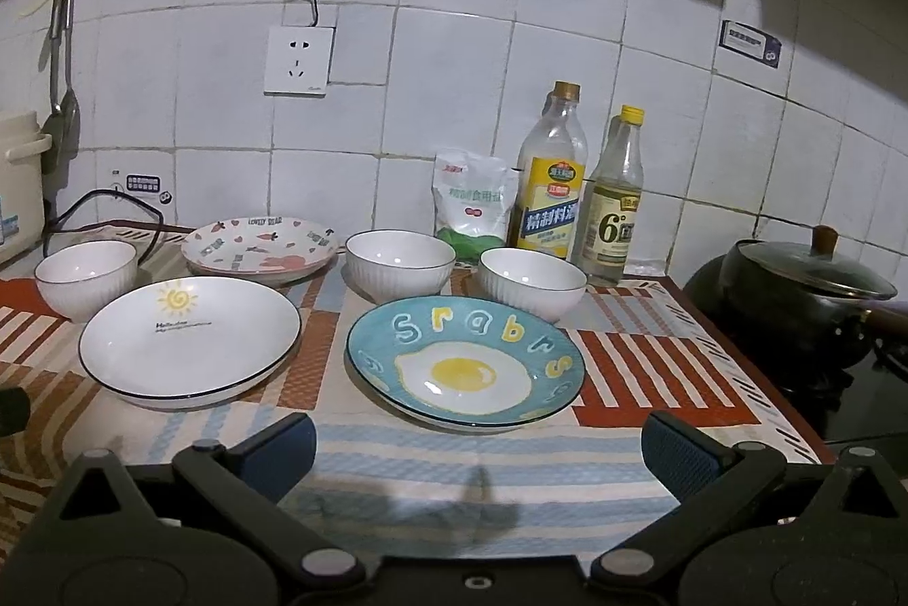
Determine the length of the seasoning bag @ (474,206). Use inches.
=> roughly 5.8 inches
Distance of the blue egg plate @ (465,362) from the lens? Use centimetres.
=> roughly 45.0 centimetres
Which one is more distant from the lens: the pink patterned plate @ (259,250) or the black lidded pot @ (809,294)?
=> the pink patterned plate
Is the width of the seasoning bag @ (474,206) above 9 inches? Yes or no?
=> no
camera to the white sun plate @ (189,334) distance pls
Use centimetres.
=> roughly 41.7 centimetres
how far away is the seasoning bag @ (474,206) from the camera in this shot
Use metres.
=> roughly 0.664 metres
